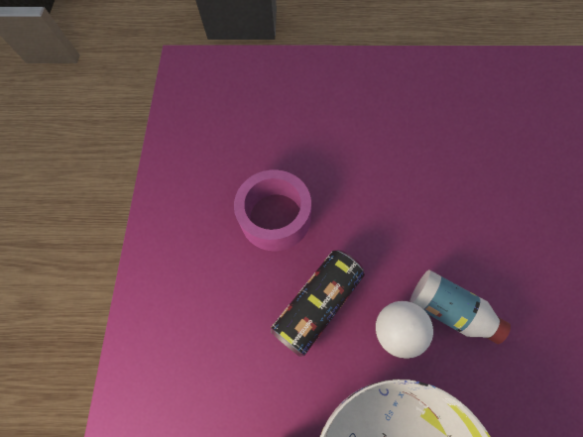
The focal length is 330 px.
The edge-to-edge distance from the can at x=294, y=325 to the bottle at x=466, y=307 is 3 inches.
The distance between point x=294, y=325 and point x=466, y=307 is 8 inches.
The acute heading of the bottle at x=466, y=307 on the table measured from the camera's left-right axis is 32 deg.
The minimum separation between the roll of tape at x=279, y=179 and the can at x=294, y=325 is 2 inches.
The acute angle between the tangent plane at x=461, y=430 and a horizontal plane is 80 deg.
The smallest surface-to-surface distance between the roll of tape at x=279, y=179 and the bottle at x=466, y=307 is 7 inches.
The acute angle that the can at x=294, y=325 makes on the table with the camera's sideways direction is 51 deg.
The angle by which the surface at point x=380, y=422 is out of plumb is 90 deg.
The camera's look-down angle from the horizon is 66 deg.
